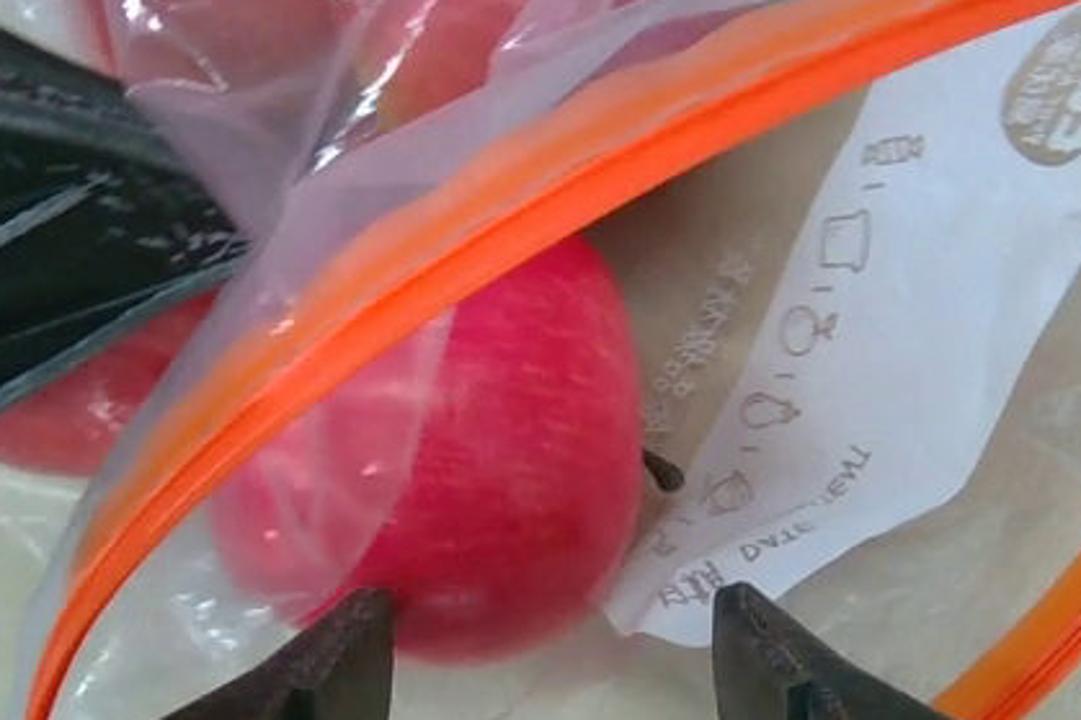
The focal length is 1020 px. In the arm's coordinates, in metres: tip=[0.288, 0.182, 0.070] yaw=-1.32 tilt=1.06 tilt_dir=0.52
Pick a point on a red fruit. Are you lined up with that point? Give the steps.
Red fruit: at (504, 538)
Spot straight below the gripper: (574, 606)
Error right in the image ≈ -0.006 m
Error up in the image ≈ 0.010 m
Image right, in the arm's axes = (cos(yaw), sin(yaw)) = (cos(-1.32), sin(-1.32)) = (0.248, -0.969)
Image up, in the arm's axes = (-sin(yaw), cos(yaw)) = (0.969, 0.248)
Move = error right × image right + error up × image up = -0.006 × (0.248, -0.969) + 0.010 × (0.969, 0.248) = (0.008, 0.008) m
New position = tip + move = (0.288, 0.182) + (0.008, 0.008) = (0.296, 0.190) m
Distance to move = √(0.008² + 0.008²) = 0.011 m
Lined up (within 0.02 m)? 0.011 < 0.02, so yes
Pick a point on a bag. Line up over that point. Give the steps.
Bag: at (958, 176)
Spot straight below the gripper: (574, 606)
Error right in the image ≈ 0.056 m
Error up in the image ≈ 0.073 m
Image right, in the arm's axes = (cos(yaw), sin(yaw)) = (cos(-1.32), sin(-1.32)) = (0.248, -0.969)
Image up, in the arm's axes = (-sin(yaw), cos(yaw)) = (0.969, 0.248)
Move = error right × image right + error up × image up = 0.056 × (0.248, -0.969) + 0.073 × (0.969, 0.248) = (0.085, -0.036) m
New position = tip + move = (0.288, 0.182) + (0.085, -0.036) = (0.373, 0.146) m
Distance to move = √(0.085² + (-0.036)²) = 0.092 m
Lined up already (within 0.02 m)? 0.092 ≥ 0.02, so no
